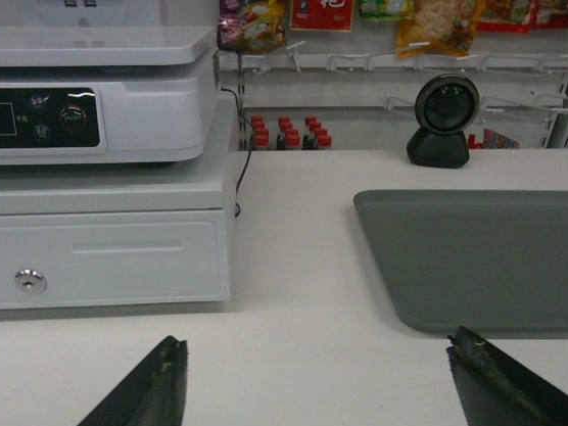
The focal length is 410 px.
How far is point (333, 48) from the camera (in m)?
1.072
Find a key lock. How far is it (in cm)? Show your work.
Location: (31, 281)
Edges: (15, 280), (45, 280)
Apparent size = 45 − 15 = 30 px
Actual size ≈ 2.2 cm
Distance = focal length × actual size ÷ apparent size = 410 × 2.2 ÷ 30 = 30.1 cm
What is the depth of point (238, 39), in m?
1.021
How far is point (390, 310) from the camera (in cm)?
35.5
